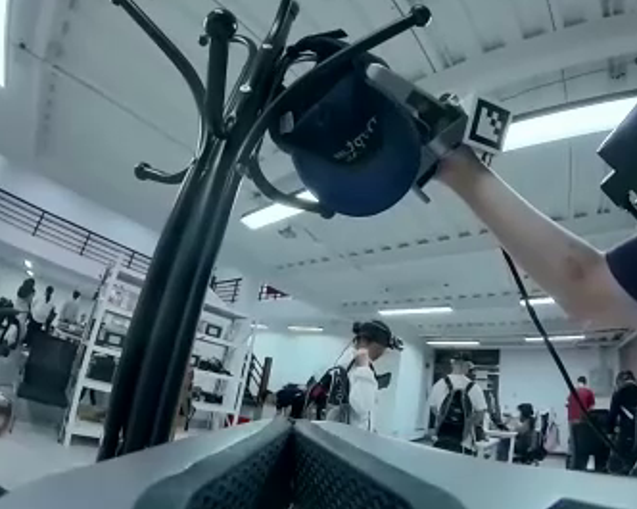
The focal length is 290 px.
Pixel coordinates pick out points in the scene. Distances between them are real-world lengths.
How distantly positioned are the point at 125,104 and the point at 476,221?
3384mm

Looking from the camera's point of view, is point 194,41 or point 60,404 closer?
point 194,41

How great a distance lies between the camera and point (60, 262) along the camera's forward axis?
5.657m

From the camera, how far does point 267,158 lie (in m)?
2.419

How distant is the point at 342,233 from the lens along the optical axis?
349.4cm

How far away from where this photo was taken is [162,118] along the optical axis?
6.789 ft

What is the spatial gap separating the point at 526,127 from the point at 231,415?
4.302 metres

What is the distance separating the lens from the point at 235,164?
253 mm

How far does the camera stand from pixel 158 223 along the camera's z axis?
379.2cm

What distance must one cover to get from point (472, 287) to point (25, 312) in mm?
8429

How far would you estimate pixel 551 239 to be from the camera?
0.335m

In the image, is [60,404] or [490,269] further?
[490,269]

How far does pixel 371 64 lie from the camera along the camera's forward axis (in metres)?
0.330

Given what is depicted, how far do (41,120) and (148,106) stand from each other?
1.227 meters

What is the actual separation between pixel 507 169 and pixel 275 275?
11.121 feet

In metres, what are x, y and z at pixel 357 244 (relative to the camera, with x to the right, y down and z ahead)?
(0.500, -0.124, 3.691)

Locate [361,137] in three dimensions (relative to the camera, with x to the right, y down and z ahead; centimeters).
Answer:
(5.9, -15.8, 38.2)

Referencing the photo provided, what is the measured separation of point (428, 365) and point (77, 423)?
563.9 cm

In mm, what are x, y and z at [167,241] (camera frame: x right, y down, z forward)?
(-120, -12, 213)

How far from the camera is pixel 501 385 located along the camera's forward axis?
4.963 metres

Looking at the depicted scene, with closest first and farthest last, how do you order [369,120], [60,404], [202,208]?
[202,208], [369,120], [60,404]

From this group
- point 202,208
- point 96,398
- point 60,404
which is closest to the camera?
point 202,208

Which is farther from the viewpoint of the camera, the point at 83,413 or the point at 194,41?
the point at 83,413
